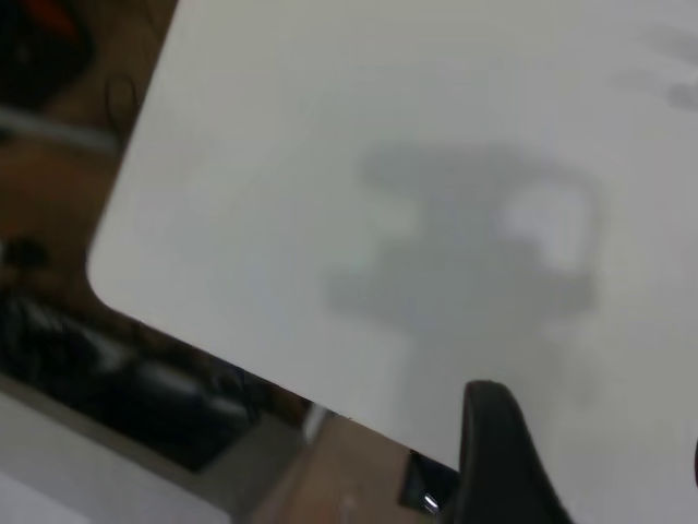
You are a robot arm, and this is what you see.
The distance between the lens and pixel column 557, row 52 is 39.4 cm.
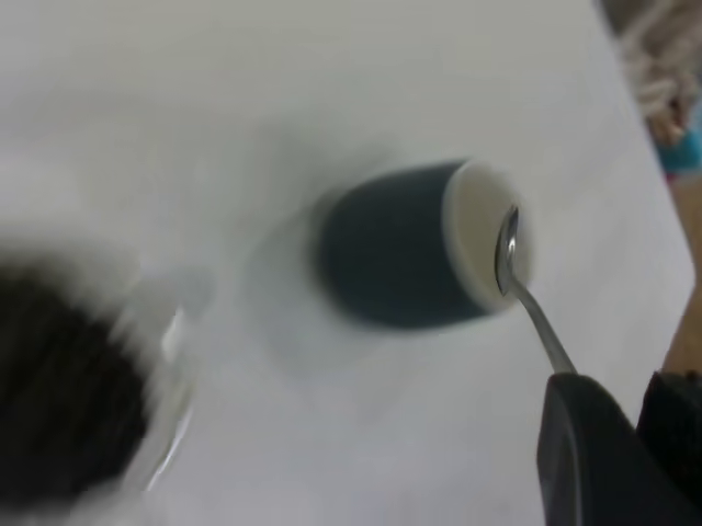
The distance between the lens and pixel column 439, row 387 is 43.3 cm.
